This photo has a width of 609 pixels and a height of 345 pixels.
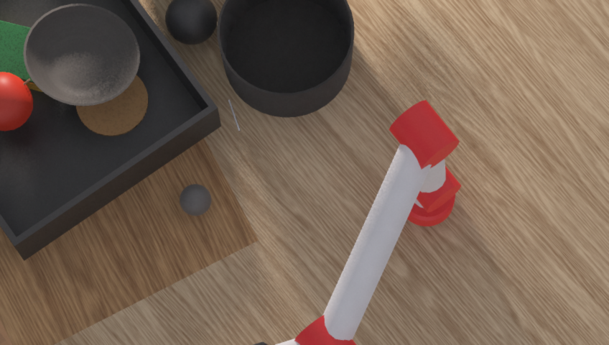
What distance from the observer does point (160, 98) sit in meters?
2.461

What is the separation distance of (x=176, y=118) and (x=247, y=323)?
27.9 cm

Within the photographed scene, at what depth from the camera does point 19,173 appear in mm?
2436

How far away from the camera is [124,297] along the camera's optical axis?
239.2 centimetres

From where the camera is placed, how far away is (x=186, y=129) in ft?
7.794

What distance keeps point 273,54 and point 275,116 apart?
81 mm

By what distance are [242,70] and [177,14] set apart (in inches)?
4.45

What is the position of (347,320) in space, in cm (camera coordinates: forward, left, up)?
(213.6, -4.8, -16.4)

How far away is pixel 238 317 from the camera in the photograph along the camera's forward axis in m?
2.383

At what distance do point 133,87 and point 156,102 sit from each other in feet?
0.113

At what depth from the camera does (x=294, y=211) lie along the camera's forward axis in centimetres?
242.0

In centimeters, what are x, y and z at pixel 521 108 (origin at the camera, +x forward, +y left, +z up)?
(245.3, -27.5, 8.2)

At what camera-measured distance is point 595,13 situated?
8.160 ft

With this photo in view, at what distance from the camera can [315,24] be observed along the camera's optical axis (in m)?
2.485

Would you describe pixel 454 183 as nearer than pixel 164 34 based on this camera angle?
Yes

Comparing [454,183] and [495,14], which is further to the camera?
[495,14]
